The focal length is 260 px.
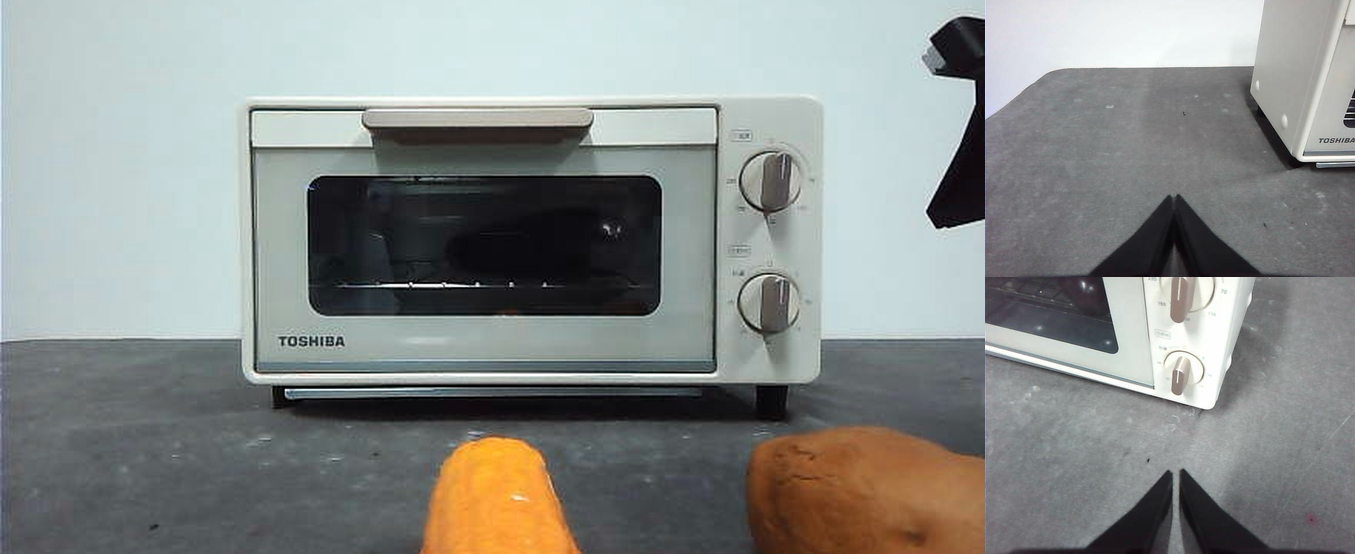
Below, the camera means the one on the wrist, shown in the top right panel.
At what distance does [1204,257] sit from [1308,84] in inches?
10.17

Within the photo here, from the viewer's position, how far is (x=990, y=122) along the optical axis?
18.24 inches

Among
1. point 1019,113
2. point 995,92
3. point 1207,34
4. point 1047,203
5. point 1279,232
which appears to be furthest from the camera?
point 995,92

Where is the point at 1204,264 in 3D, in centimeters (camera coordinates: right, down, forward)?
(0.8, 3.3, 6.8)

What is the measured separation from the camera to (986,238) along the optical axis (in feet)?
0.838

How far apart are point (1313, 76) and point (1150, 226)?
0.249m

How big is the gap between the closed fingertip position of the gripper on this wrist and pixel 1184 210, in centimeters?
2.0

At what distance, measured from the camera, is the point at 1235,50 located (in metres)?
0.701

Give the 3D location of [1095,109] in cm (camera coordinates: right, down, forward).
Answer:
(-15.0, -5.6, 50.1)

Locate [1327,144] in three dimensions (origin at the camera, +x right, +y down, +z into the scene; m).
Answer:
(0.177, 0.007, 0.305)

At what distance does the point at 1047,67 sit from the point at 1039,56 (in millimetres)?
32

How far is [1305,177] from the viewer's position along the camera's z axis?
1.066ft

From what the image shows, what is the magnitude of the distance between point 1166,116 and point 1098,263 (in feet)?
0.941

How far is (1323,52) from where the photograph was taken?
250 mm

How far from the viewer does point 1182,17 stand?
654 millimetres

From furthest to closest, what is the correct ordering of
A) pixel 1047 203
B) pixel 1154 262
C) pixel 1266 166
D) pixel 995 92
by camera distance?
pixel 995 92, pixel 1266 166, pixel 1047 203, pixel 1154 262

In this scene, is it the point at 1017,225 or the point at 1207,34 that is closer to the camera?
the point at 1017,225

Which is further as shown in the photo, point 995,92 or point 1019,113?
point 995,92

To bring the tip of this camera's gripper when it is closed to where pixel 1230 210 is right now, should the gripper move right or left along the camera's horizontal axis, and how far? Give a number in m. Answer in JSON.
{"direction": "right", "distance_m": 0.059}

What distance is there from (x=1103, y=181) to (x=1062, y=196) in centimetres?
4.7

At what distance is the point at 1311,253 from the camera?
237 mm

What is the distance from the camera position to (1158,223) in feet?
0.305

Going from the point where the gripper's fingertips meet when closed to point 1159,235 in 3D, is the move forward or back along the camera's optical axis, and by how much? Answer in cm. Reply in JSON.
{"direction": "back", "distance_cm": 3.8}

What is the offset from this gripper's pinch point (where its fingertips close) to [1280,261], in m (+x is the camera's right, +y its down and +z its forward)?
(0.092, 0.078, 0.108)

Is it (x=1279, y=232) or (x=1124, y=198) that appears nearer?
(x=1279, y=232)

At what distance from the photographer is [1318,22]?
253 mm

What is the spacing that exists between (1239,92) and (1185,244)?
1.698 feet
